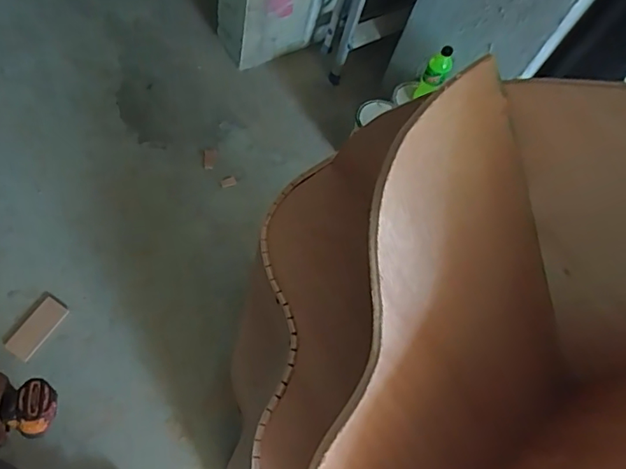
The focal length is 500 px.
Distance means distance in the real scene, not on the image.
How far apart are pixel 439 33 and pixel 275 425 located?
1388mm

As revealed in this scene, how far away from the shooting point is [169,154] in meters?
1.708

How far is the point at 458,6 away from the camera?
1590 mm

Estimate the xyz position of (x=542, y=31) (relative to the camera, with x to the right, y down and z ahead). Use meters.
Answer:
(0.570, -0.522, 1.396)

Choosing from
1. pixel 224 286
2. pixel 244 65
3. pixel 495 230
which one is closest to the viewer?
pixel 495 230

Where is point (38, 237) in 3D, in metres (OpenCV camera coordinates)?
(-0.873, 0.014, 1.471)

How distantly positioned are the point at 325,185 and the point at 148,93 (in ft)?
4.063

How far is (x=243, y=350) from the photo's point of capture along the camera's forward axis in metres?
1.373

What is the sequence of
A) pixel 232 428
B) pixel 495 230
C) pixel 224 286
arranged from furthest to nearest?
pixel 224 286, pixel 232 428, pixel 495 230

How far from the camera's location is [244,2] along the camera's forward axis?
66.07 inches

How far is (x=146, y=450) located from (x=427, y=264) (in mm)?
1053

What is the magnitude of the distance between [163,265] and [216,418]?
0.459 metres

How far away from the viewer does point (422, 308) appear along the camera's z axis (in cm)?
49.4

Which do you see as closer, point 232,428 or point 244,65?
point 232,428

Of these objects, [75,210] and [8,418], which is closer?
[8,418]

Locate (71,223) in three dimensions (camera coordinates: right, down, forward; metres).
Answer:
(-0.797, -0.032, 1.545)

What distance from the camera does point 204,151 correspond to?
1708mm

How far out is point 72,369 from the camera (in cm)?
128.7

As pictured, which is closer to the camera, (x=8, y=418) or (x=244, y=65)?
(x=8, y=418)

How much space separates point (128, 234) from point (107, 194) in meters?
0.195

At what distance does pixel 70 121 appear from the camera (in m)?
1.666

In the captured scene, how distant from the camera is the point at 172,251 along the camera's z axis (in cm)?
150.3

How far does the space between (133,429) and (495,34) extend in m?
1.456
